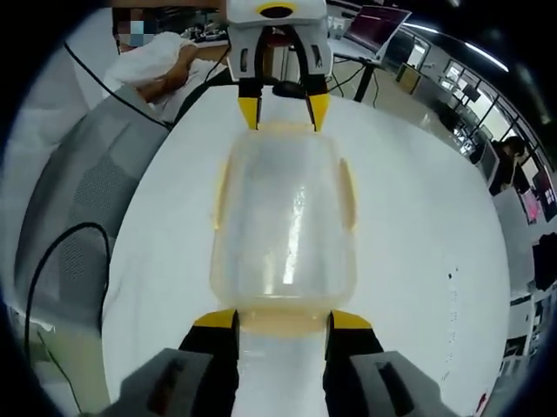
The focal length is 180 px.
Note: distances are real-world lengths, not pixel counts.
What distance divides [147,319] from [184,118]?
407 mm

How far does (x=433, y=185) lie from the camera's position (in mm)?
314

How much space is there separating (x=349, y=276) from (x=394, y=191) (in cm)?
19.0

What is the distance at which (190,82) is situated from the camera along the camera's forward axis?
22.63 inches

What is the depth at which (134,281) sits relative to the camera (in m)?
0.185

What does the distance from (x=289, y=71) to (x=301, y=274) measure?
1.763m

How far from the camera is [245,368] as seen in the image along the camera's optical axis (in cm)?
15.9

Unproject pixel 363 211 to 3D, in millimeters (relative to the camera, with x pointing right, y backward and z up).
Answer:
(128, -260, 16)

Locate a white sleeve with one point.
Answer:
[156,62]

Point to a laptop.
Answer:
[379,26]

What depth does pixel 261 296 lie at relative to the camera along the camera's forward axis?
16.2 centimetres

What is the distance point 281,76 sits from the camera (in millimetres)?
1302

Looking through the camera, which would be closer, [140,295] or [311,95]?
[311,95]

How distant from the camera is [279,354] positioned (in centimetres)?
17.0

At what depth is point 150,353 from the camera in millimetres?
146

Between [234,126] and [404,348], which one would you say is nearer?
[404,348]

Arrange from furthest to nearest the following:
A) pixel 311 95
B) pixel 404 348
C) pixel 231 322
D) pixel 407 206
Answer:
pixel 407 206 → pixel 404 348 → pixel 311 95 → pixel 231 322

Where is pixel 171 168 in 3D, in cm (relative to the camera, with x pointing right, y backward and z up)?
(-18.9, -26.8, 9.4)

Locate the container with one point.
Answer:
(283, 217)

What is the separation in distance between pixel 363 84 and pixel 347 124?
408 mm
